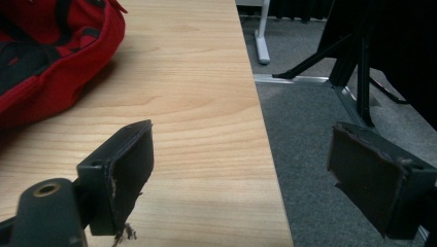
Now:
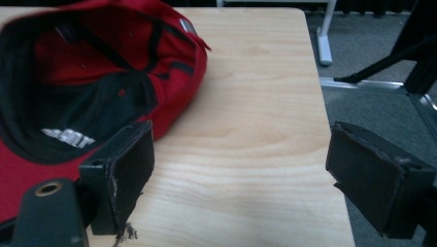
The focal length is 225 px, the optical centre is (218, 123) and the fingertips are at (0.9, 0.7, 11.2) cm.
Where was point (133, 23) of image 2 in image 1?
out of view
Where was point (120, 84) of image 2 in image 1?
[13, 53]
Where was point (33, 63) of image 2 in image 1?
out of view
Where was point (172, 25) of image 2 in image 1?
out of view
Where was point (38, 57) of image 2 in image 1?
out of view
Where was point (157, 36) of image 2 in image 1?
[64, 2]
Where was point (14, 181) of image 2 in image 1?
out of view
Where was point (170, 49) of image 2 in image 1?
[81, 17]
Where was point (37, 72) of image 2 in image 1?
out of view
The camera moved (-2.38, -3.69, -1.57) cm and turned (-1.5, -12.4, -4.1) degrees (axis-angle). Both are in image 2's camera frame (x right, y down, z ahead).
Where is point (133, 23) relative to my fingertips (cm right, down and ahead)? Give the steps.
Same point in image 1: out of view, so can't triangulate
Estimated depth ≈ 26.7 cm
Right of the camera = (x - centre x) × depth / focal length = (133 - 218) × 26.7 / 225 = -10.1 cm
Down from the camera = (y - centre y) × depth / focal length = (23 - 123) × 26.7 / 225 = -11.9 cm
From the fingertips = (right, down, depth) - fingertips = (-10.1, -11.9, 26.7) - (0.9, 0.7, 11.2) = (-11.0, -12.6, 15.5) cm
Would closing now pinch that exact spot? no
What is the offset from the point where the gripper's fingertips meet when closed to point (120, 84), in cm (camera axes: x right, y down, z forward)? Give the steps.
Same point in image 1: (13, 53)
Lens distortion: small
Without the rotation = (13, 53) rotated by (1.5, 12.4, 4.1) degrees = (92, 46)
Parallax in y = 46 - 84 = -38 px
Pixels from centre = 46 - 123 = -77 px
Depth = (focal length × move down - pixels from centre × move ahead) / parallax = (225 × (-3.69) - (-77) × (-1.57)) / (-38) = (-830.25 - 120.89) / (-38) = -951.14 / (-38) = 25.0 cm
Right of the camera = (x - centre x) × depth / focal length = (120 - 218) × 25.0 / 225 = -10.9 cm
Down from the camera = (y - centre y) × depth / focal length = (84 - 123) × 25.0 / 225 = -4.3 cm
From the fingertips = (right, down, depth) - fingertips = (-10.9, -4.3, 25.0) - (0.9, 0.7, 11.2) = (-11.8, -5.0, 13.8) cm
Would closing now pinch that exact spot? no
